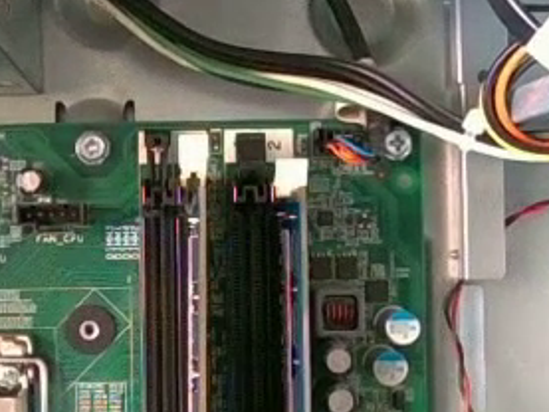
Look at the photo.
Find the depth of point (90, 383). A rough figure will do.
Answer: 0.18 meters
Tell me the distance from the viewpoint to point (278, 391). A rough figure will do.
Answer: 0.17 meters
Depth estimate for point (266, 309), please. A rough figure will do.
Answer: 0.18 meters
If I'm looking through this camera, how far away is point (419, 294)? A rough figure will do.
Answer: 0.19 meters
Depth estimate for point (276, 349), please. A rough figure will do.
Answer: 0.18 meters
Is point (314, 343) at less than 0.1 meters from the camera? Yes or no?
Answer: No
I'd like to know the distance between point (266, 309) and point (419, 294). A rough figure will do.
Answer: 0.04 meters
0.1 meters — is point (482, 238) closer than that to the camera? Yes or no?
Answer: No
